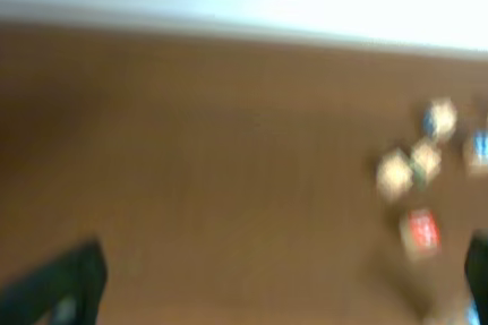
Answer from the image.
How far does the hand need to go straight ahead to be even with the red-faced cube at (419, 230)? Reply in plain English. Still 25cm.
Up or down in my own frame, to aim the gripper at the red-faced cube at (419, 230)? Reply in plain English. To aim directly at the red-faced cube at (419, 230), the end effector must shift, in its own frame, down.
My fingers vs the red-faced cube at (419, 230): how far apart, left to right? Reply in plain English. 15cm right to line up with the red-faced cube at (419, 230).
